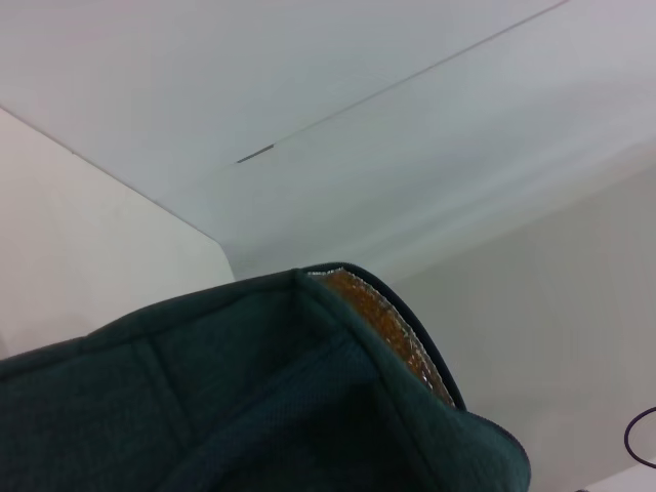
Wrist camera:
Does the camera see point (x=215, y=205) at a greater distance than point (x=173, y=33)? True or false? true
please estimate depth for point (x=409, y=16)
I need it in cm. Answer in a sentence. That's 52.3 centimetres.
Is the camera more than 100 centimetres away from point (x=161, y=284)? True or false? false
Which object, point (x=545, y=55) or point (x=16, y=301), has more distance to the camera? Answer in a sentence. It's point (x=545, y=55).
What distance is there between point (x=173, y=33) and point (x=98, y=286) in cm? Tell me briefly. Roughly 19.4 centimetres in a straight line.
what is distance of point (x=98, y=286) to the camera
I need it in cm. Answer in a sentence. I'd say 47.5 centimetres.
